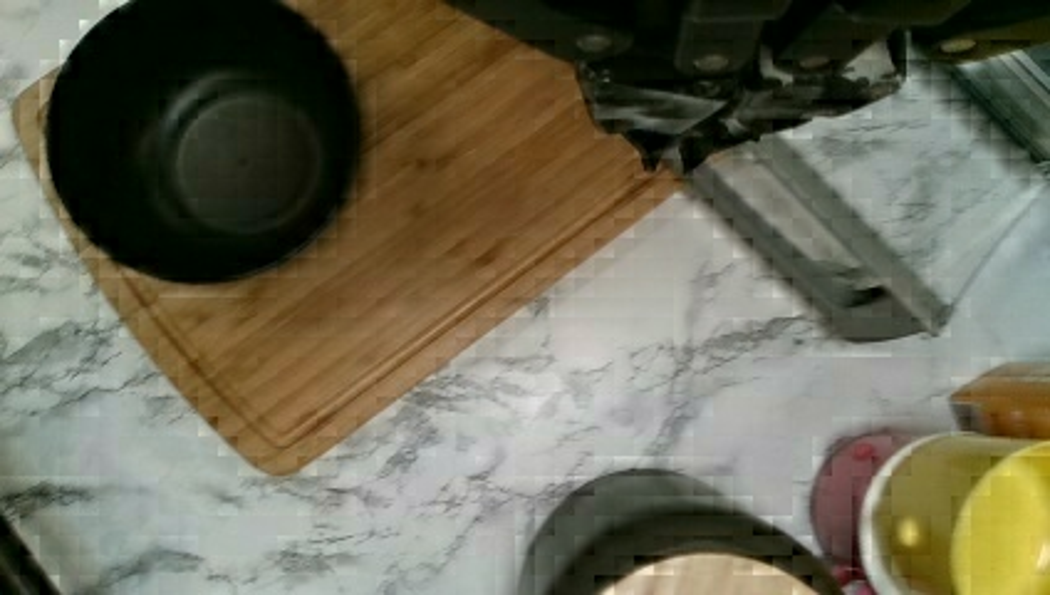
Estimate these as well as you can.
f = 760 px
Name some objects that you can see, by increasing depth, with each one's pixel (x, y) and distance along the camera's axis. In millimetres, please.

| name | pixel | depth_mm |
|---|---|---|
| yellow cup | [952, 514] | 343 |
| black pot | [612, 526] | 368 |
| black pot | [189, 140] | 476 |
| wooden cutting board | [486, 177] | 489 |

